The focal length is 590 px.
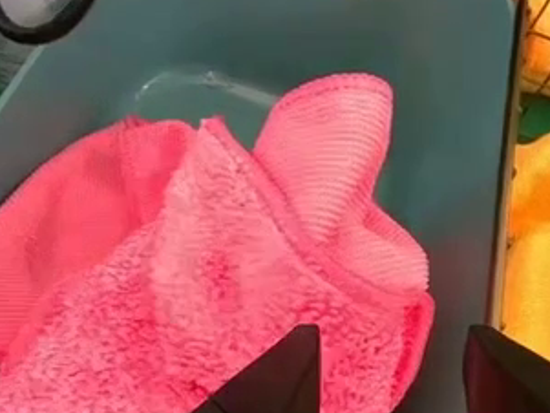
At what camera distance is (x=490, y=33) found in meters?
0.249

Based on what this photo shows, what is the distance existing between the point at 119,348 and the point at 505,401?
11.2cm

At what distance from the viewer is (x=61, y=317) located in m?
0.168

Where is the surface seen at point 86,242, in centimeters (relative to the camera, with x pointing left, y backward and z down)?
(7.4, -24.0, 1.4)

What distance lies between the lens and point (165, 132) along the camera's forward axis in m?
0.277

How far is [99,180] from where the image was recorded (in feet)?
0.901

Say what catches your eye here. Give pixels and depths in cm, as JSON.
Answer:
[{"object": "teal bin", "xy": [465, 24], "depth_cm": 26.6}, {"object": "pink towel", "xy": [189, 262], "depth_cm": 17.1}]

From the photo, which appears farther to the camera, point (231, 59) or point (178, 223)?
point (231, 59)

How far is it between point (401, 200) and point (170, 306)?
173mm

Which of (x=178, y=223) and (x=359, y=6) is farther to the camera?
(x=359, y=6)

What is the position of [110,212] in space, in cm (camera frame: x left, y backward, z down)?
(7.1, -26.3, 0.3)

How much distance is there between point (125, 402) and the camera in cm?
15.3

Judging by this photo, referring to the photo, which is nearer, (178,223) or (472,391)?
(472,391)

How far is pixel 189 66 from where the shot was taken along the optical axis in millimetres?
344

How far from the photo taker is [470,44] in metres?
0.261

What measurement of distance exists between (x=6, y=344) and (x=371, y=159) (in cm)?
12.5

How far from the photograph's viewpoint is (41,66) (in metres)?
0.255

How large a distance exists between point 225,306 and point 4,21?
15.5 centimetres
